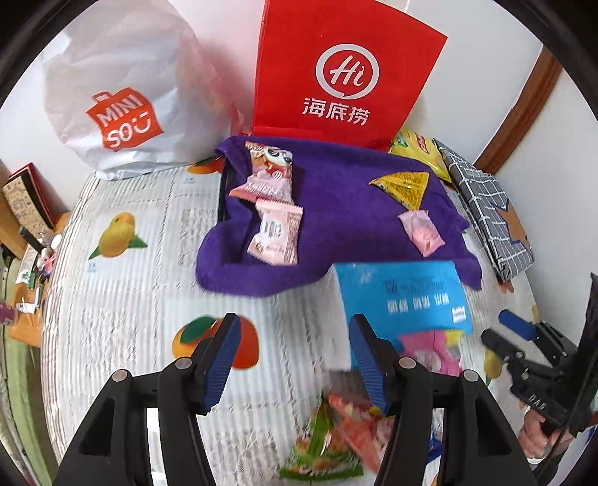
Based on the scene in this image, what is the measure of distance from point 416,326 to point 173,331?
216mm

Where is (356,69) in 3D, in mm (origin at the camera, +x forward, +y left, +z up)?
(207, -77, 239)

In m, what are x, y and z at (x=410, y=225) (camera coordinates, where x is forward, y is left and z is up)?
(0.283, -0.157, 0.047)

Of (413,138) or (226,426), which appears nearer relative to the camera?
(226,426)

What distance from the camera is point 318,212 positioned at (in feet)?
0.92

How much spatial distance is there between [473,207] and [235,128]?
0.45m

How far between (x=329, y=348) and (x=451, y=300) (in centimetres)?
12.9

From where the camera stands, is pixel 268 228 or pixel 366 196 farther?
pixel 366 196

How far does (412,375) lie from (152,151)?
0.34 meters

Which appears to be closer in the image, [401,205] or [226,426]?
[226,426]

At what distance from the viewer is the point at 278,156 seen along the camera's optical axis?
0.765 feet

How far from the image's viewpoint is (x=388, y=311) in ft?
0.56

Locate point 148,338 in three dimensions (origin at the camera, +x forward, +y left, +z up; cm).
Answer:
(17.8, 13.9, -7.4)

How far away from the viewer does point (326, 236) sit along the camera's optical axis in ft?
0.87

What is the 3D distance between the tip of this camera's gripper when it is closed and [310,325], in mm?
90

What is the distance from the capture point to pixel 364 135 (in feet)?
0.99

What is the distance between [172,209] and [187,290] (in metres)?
0.11

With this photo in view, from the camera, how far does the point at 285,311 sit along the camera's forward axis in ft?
0.71

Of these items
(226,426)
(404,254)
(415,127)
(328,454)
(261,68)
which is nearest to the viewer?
(328,454)

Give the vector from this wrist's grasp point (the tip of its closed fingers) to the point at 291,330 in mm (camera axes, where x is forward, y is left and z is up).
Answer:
(79, 3, -31)

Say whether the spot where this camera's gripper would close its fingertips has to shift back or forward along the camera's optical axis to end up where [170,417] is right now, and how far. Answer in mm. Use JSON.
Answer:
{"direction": "back", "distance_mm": 83}

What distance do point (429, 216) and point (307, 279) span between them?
0.24 metres

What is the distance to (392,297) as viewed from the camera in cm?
17.6

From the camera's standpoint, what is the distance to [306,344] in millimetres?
206

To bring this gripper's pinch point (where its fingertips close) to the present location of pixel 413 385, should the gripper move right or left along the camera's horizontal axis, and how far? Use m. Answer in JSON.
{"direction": "right", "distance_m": 0.040}

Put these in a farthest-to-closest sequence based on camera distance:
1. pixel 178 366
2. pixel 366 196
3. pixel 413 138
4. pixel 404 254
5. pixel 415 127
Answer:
pixel 415 127 > pixel 413 138 > pixel 366 196 > pixel 404 254 > pixel 178 366

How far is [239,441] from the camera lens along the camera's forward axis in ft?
0.49
